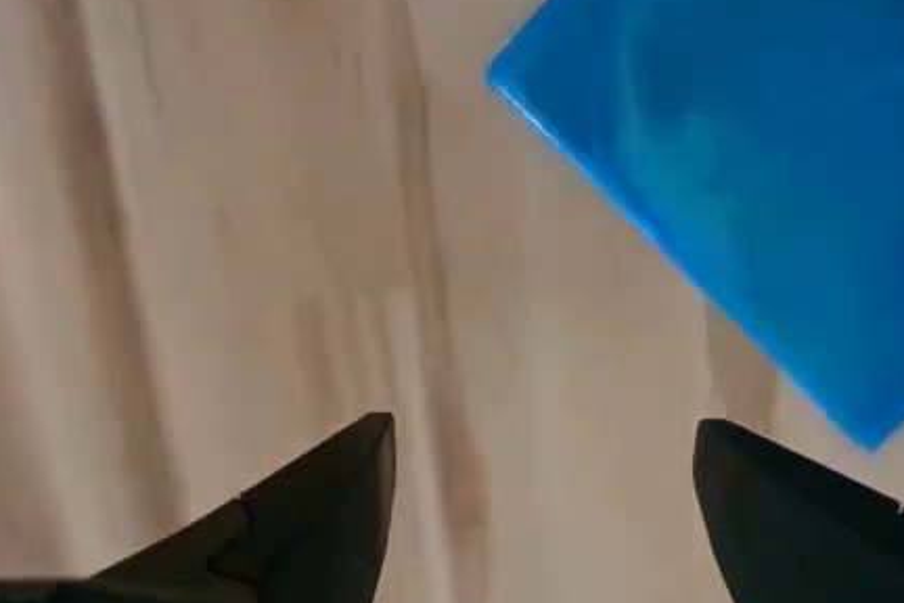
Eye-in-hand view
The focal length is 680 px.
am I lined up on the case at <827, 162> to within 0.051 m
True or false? false
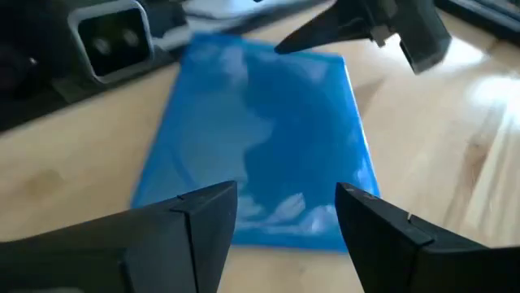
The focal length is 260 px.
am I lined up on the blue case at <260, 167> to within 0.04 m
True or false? true
